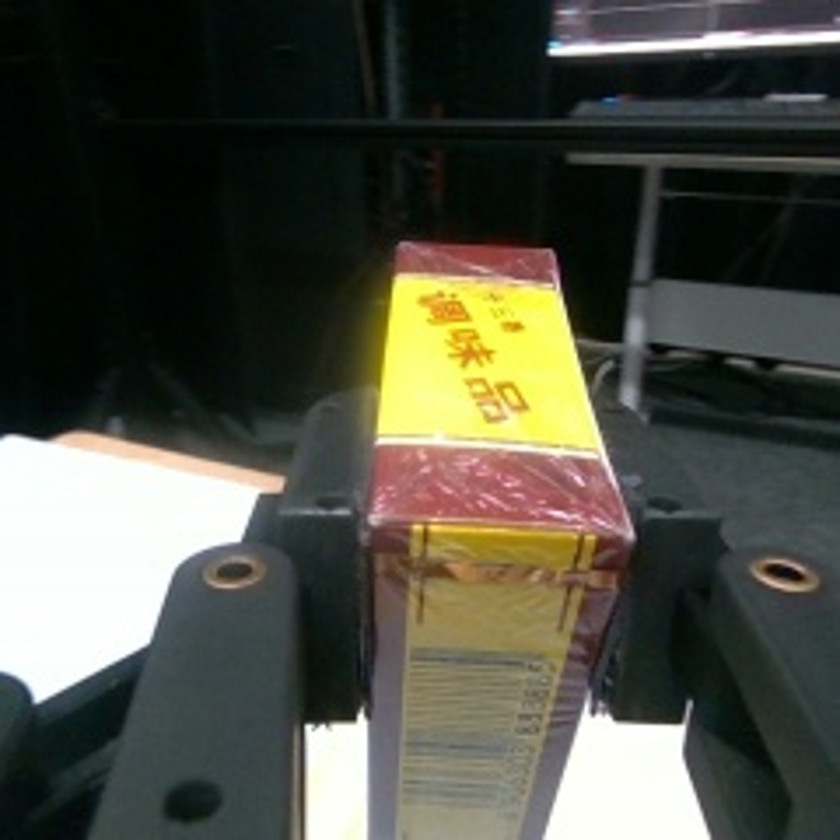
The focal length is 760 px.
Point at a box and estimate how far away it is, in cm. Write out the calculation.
Pixel: (498, 526)
Edge pixels: (369, 540), (631, 540)
Size in pixels = 631 - 369 = 262 px
True size: about 2.2 cm
Distance = focal length * true size / size in pixels = 760 * 2.2 / 262 = 6.4 cm
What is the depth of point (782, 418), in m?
1.938
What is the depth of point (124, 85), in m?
1.447
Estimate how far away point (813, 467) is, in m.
1.736
